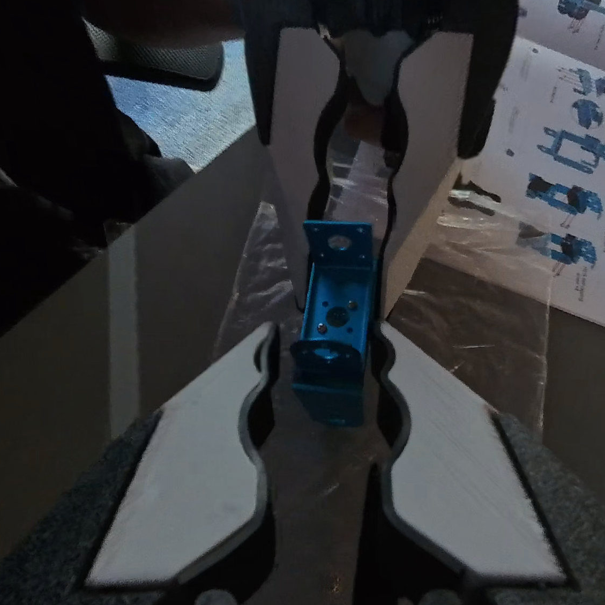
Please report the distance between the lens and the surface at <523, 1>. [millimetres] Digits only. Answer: 352
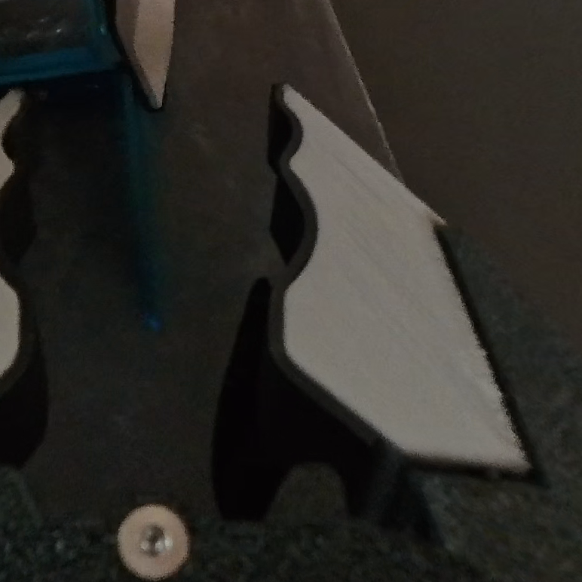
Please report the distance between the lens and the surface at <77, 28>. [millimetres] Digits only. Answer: 151
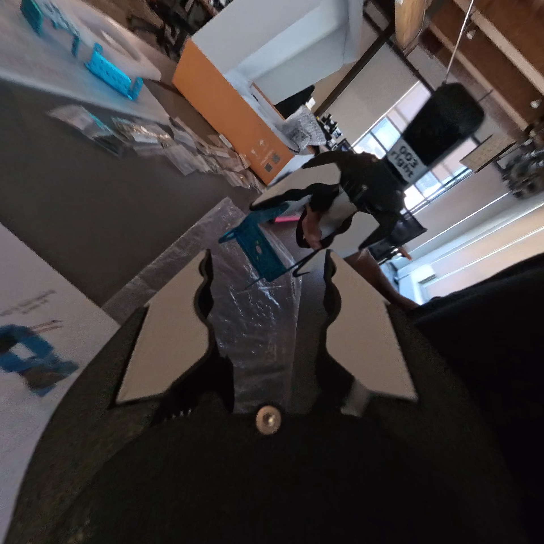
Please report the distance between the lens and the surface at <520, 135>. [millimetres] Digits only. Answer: 4060
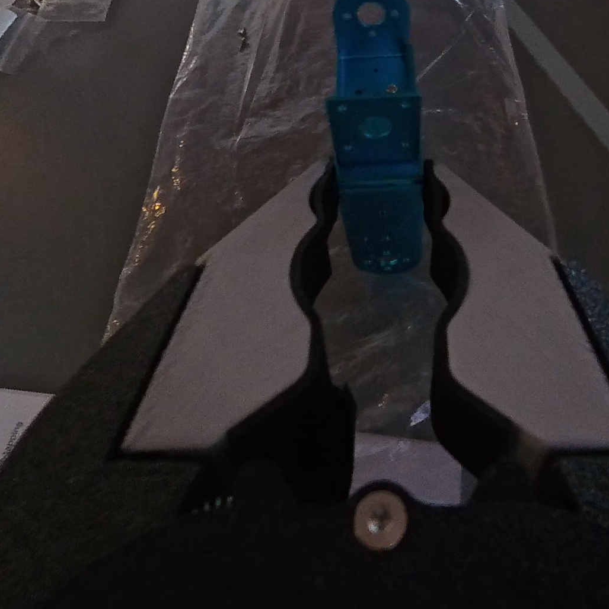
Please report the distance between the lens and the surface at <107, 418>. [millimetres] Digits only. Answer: 76
